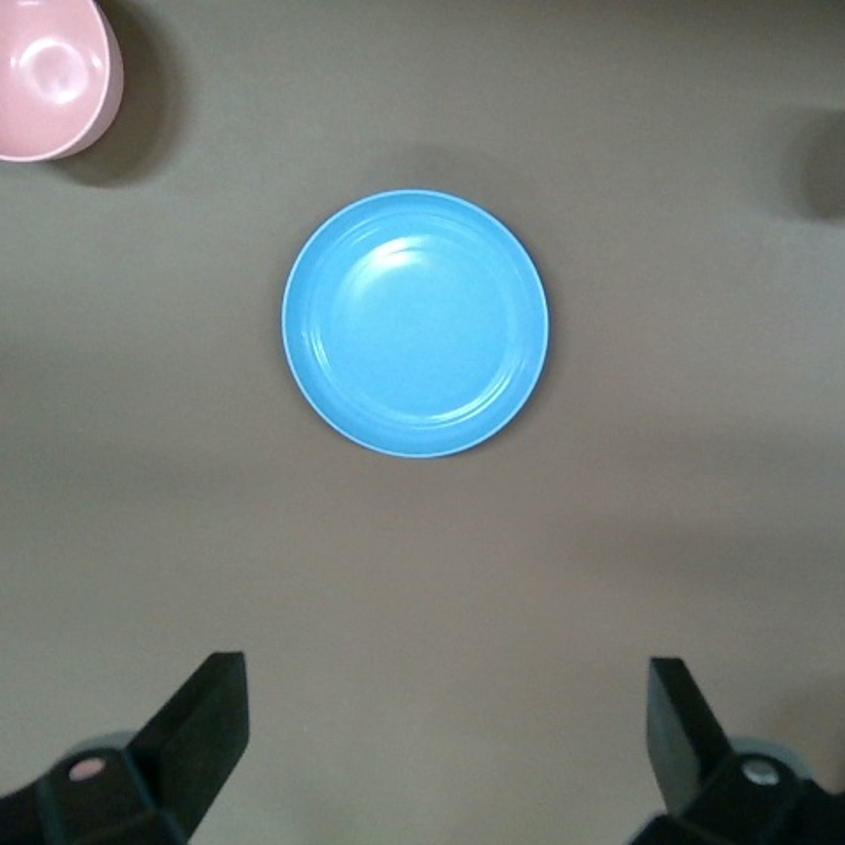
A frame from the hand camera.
- For alignment with the light blue plate near [416, 323], what lateral step should the arm take?
- 4.9 centimeters to the left
- If the end effector travels 25 centimeters straight along where it's pointed, does it stop short of the light blue plate near [416, 323]?
- Yes
- up or down, gripper frame, gripper line to the light blue plate near [416, 323], how far
- 9.6 centimeters up
